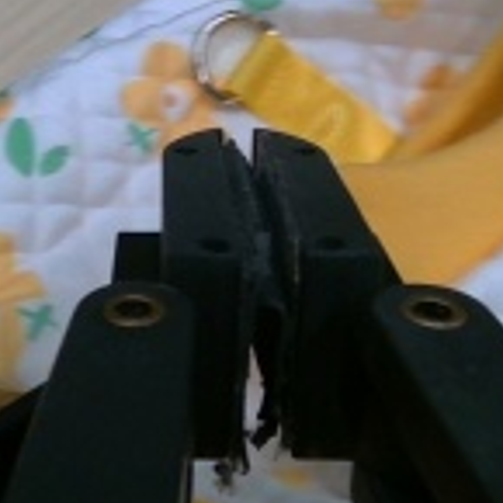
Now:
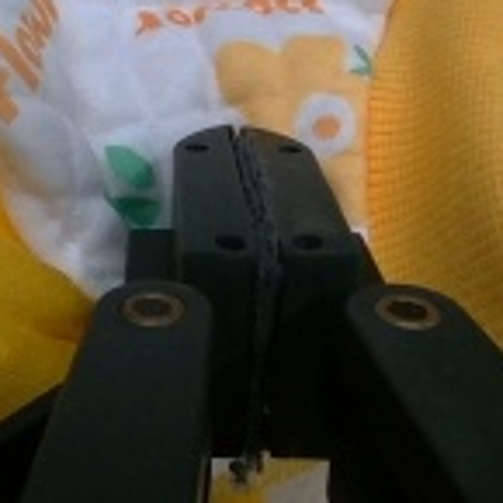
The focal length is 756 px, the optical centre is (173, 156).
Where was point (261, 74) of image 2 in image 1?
hidden
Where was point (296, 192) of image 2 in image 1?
on the gripper
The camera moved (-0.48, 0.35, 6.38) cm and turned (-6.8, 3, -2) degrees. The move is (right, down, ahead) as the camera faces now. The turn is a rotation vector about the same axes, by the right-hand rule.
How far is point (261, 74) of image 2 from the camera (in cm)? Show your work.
Match in image 1: hidden, so can't triangulate
Depth by eye ≈ 10.0 cm
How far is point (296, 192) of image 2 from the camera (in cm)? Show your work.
Match in image 1: it moves with the camera, so can't triangulate
Depth by eye ≈ 8.6 cm
